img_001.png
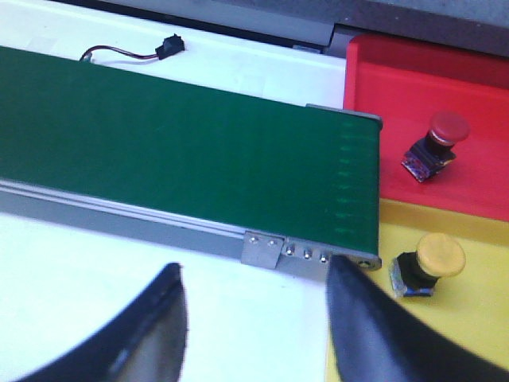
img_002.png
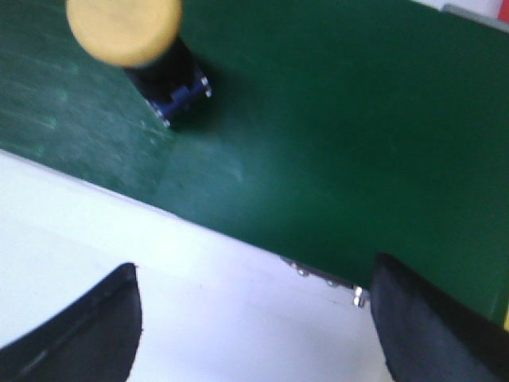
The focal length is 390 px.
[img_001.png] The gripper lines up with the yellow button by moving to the right.
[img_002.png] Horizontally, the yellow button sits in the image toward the left.
